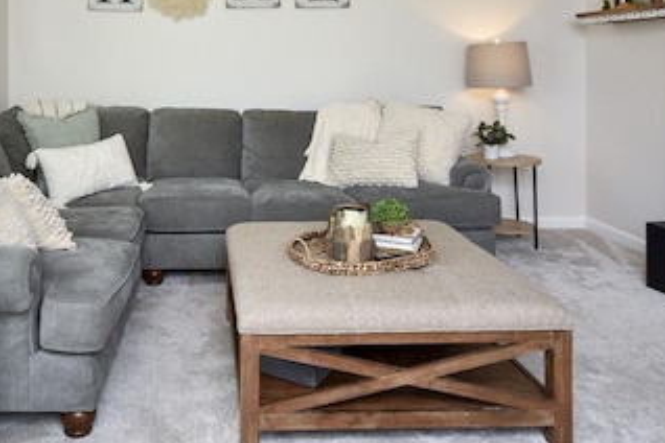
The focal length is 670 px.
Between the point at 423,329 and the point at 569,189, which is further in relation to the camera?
the point at 569,189

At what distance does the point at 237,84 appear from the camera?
4738mm

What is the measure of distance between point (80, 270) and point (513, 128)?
12.2ft

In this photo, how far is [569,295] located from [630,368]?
2.87 feet

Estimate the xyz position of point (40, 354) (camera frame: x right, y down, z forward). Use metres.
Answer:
(-0.93, 0.42, 2.08)

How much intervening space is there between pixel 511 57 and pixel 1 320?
3699 mm

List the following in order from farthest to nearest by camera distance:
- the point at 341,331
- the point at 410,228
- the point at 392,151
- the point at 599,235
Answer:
the point at 599,235 → the point at 392,151 → the point at 410,228 → the point at 341,331

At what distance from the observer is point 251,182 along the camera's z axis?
4266mm

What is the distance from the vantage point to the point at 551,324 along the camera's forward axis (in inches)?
86.4

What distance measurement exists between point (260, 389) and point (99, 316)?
564 millimetres

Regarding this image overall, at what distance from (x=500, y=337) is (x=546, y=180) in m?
3.29

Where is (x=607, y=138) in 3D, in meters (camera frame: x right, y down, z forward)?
(1.87, -0.60, 4.98)

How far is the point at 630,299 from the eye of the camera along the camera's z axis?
3744 millimetres

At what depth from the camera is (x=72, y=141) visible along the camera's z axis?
3.97m

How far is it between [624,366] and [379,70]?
268cm

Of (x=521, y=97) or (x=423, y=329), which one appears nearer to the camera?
(x=423, y=329)

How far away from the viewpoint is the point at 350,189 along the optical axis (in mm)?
4076

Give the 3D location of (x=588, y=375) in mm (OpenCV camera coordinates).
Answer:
(941, 561, 2819)

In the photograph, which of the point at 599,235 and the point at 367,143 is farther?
the point at 599,235

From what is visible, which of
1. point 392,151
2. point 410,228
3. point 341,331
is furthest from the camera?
point 392,151

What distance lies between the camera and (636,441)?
2351mm

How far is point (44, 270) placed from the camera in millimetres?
2272

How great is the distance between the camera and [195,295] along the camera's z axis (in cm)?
354
